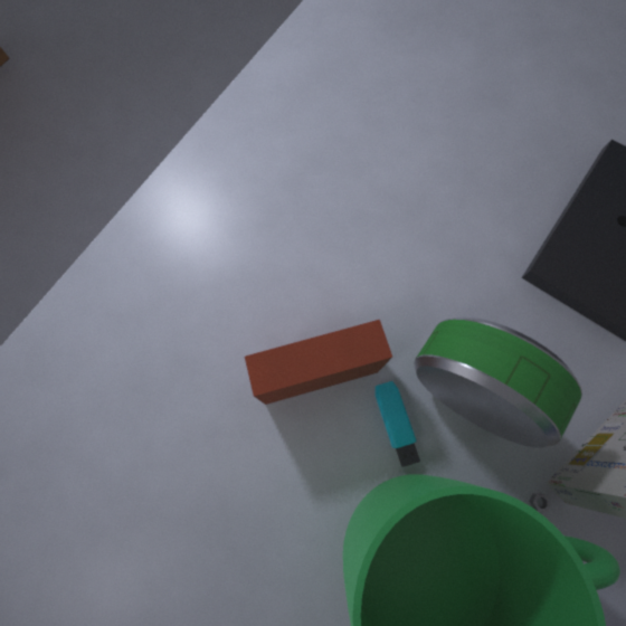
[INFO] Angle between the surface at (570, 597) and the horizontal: 90°
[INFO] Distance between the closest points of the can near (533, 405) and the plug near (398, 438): 16 mm
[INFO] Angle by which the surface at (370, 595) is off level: 0°
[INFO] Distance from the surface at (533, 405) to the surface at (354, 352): 91 mm
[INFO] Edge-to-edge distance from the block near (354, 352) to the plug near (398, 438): 9 mm
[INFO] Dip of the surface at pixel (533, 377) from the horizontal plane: 6°
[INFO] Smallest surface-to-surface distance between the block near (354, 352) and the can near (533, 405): 17 mm
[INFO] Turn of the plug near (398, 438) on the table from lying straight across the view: 74°
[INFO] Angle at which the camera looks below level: 72°
